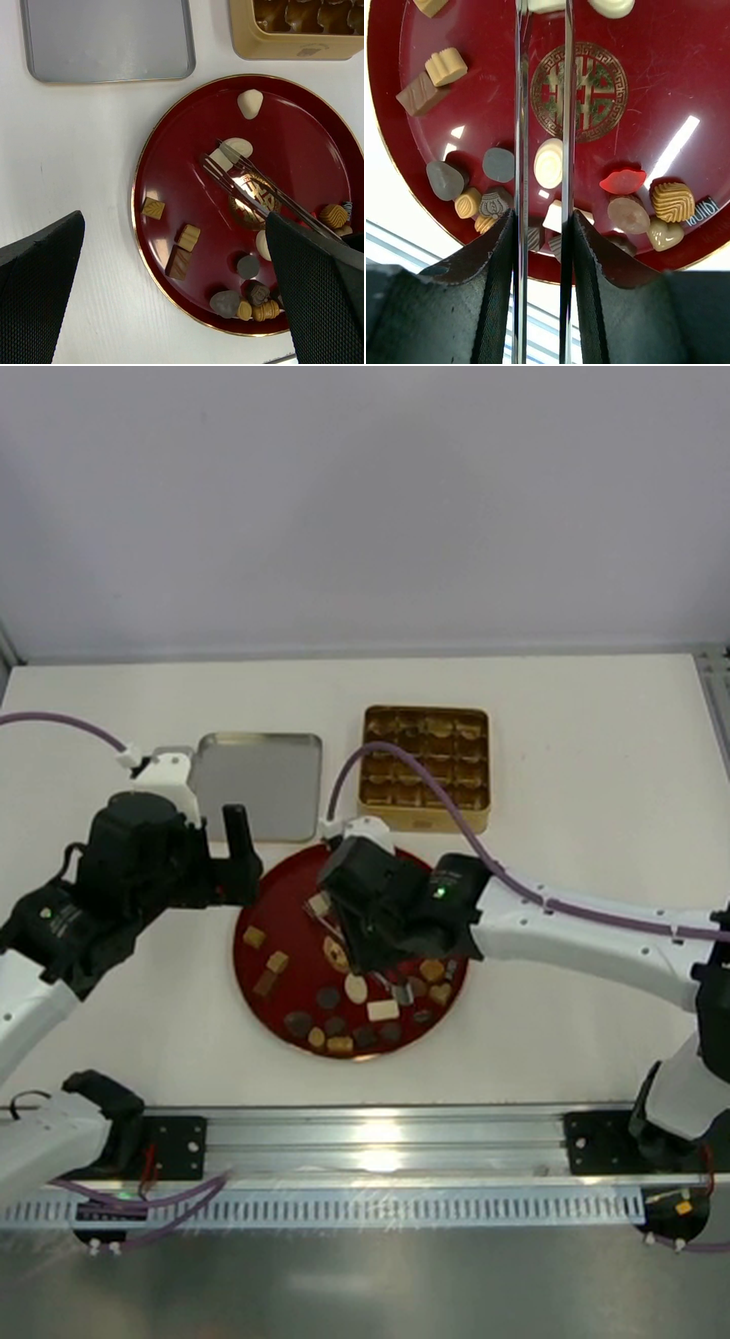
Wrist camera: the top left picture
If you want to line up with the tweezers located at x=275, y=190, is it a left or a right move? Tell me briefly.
Looks like right.

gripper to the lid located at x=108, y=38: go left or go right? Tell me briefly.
Confirmed: left.

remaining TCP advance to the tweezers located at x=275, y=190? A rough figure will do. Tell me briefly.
6 inches forward.

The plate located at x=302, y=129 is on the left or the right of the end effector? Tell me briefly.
right

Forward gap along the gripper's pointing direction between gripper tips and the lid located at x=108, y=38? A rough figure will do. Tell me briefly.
10 inches along the approach axis.

